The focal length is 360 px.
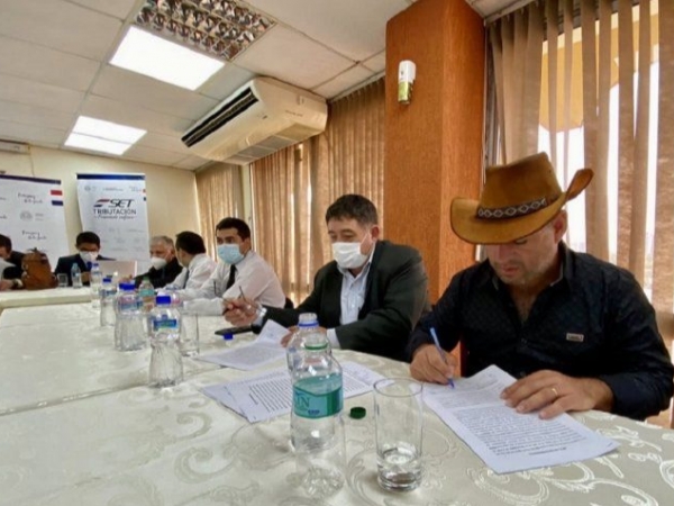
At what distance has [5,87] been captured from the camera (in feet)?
8.94

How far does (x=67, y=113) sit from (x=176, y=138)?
1.04 m

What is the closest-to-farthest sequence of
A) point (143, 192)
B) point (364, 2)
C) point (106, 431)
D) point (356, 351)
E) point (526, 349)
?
point (106, 431) < point (526, 349) < point (356, 351) < point (364, 2) < point (143, 192)

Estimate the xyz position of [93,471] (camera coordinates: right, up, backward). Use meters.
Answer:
(-0.38, -0.34, -0.56)

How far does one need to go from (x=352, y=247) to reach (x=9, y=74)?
2897 millimetres

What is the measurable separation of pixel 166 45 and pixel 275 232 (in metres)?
2.20

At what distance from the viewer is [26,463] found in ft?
1.89

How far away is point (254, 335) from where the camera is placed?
138 centimetres

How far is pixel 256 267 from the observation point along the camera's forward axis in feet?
7.84

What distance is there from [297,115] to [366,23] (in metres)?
1.03

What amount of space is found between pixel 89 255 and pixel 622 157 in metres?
4.46

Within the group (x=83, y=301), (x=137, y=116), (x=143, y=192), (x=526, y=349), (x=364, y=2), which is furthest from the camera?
(x=143, y=192)

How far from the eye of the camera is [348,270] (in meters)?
1.67

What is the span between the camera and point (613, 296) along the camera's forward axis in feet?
3.22

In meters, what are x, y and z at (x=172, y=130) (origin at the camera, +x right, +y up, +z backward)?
(-1.76, 1.30, -3.80)

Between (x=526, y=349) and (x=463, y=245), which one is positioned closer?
(x=526, y=349)

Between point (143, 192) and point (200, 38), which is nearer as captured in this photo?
point (200, 38)

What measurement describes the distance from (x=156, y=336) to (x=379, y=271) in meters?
0.87

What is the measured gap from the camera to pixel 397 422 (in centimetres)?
59

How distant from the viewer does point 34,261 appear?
2.98m

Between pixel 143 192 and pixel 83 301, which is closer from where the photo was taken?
pixel 83 301

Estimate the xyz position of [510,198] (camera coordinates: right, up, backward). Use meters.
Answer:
(0.50, 0.16, -1.05)

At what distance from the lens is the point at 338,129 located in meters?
3.22
